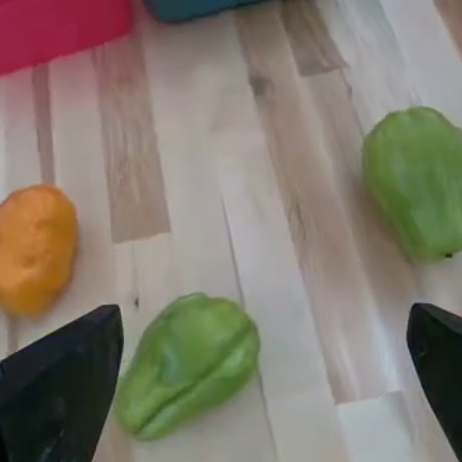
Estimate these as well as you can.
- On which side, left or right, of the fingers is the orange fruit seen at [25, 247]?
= left
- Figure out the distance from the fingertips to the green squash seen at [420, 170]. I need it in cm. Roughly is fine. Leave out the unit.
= 22
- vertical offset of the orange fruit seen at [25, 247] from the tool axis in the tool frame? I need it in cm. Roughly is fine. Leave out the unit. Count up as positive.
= -5
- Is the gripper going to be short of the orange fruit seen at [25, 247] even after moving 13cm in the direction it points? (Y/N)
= Y
